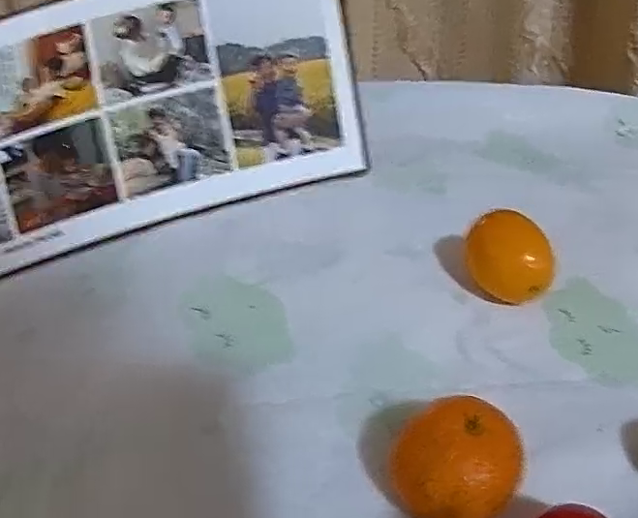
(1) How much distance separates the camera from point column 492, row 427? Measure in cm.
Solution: Around 15.7 centimeters.
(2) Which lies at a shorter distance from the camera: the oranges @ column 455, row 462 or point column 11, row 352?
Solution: The oranges @ column 455, row 462.
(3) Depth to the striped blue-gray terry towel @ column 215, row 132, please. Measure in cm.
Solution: No striped blue-gray terry towel in view.
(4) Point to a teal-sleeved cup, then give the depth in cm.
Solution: Teal-sleeved cup not visible.
